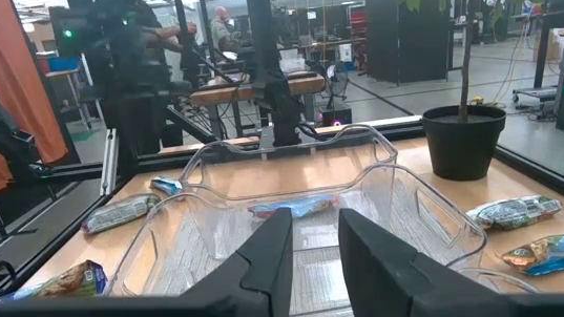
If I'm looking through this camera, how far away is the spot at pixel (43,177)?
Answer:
77.4 cm
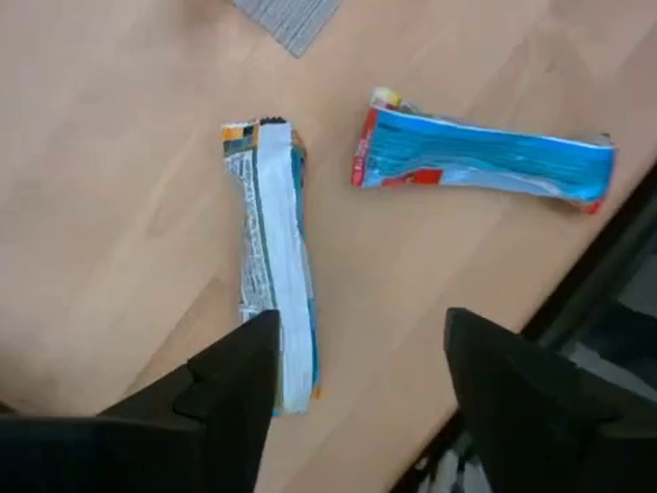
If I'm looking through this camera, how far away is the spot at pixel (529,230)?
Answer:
27.3 cm
